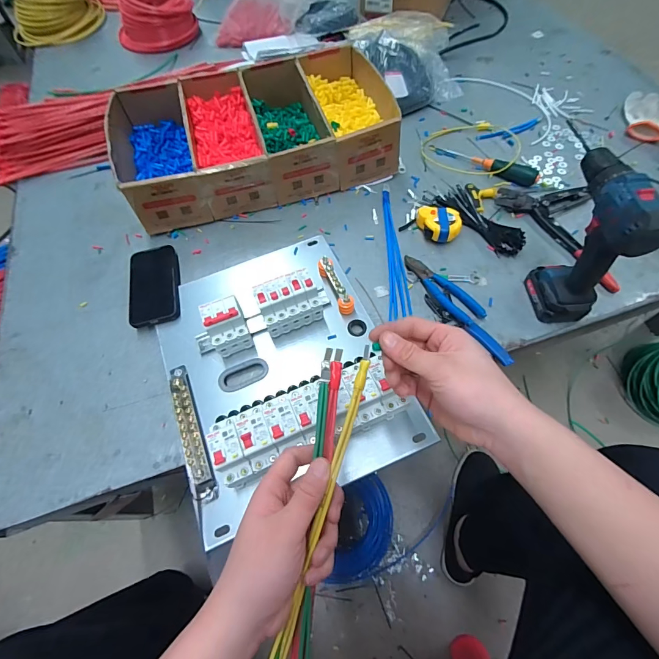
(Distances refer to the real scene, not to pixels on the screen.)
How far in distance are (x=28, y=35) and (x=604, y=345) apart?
2078 mm

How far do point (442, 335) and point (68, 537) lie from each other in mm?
989

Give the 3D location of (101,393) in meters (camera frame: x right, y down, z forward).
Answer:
(-0.352, 0.099, 0.560)

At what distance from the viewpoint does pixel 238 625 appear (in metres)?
0.26

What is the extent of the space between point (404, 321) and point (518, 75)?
3.232 feet

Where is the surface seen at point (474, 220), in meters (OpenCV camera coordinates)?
(0.270, -0.202, 0.674)

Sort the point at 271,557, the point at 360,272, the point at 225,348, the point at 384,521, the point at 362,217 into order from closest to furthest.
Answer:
1. the point at 271,557
2. the point at 225,348
3. the point at 360,272
4. the point at 362,217
5. the point at 384,521

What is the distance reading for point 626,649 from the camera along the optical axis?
1.060 ft

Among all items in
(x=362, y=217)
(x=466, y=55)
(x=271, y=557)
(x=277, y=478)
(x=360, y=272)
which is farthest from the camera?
(x=466, y=55)

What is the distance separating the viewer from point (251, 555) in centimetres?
27.2

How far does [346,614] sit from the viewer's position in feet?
2.53

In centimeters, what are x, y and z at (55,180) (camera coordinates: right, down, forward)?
(-61.8, -33.7, 81.8)

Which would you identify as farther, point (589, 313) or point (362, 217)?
point (362, 217)

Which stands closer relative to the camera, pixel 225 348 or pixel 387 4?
pixel 225 348

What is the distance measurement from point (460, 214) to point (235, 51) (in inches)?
37.37

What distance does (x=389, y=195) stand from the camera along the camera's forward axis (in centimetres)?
73.7

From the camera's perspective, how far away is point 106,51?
3.852ft

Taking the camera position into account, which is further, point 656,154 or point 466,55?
point 466,55

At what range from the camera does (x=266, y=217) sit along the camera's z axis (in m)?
0.74

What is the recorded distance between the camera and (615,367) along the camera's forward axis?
1.04 meters

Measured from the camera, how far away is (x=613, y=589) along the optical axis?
28.1cm

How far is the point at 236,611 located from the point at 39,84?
57.85 inches

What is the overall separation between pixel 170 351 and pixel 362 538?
1.995 ft
